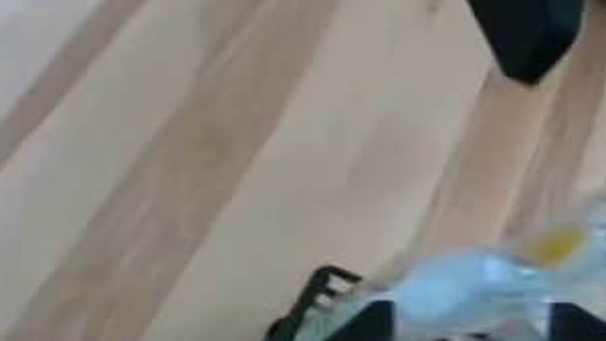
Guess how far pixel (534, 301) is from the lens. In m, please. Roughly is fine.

0.15 m

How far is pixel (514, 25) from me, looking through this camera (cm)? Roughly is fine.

8 cm

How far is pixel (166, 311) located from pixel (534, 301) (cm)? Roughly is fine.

19 cm

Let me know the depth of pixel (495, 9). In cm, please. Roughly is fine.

8 cm

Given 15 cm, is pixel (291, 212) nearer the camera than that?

nope

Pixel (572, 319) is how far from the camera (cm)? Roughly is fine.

9 cm

